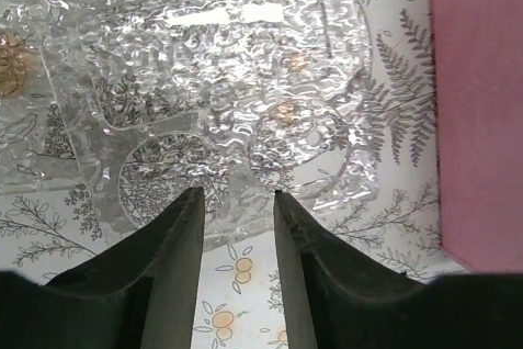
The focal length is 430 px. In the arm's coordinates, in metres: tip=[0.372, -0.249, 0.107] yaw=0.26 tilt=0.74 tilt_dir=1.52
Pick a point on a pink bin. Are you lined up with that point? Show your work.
Pink bin: at (518, 32)
Spot straight below the gripper: (198, 155)
Offset right in the picture ≈ 0.128 m
Offset up in the picture ≈ 0.061 m
Picture right, in the arm's axes = (cos(yaw), sin(yaw)) = (cos(0.26), sin(0.26)) = (0.966, 0.257)
Picture up, in the arm's axes = (-sin(yaw), cos(yaw)) = (-0.257, 0.966)
Move = offset right * picture right + offset up * picture up = 0.128 * (0.966, 0.257) + 0.061 * (-0.257, 0.966) = (0.108, 0.092) m
Goal = tip + move = (0.372, -0.249) + (0.108, 0.092) = (0.480, -0.157) m
Distance to move = sqrt(0.108^2 + 0.092^2) = 0.142 m
Lined up (within 0.02 m)? 0.142 >= 0.02, so no
